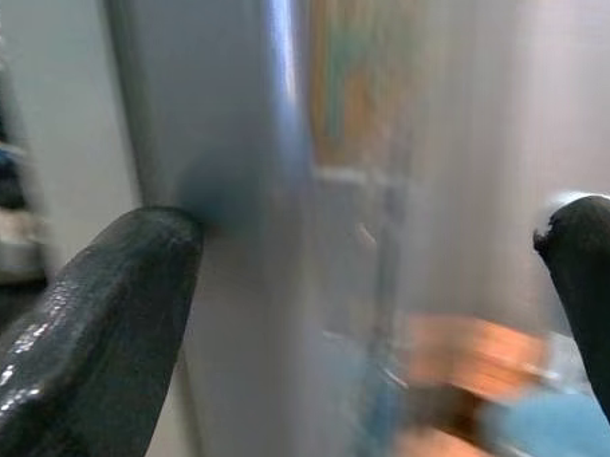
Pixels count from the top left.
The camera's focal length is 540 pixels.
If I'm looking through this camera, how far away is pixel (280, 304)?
~0.105 metres.
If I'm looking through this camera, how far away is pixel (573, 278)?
~0.090 metres.
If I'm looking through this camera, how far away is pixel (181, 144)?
~0.097 metres.
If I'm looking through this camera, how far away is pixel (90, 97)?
~0.102 metres.
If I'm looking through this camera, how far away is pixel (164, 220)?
~0.087 metres.
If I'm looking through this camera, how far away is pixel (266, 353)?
~0.112 metres.
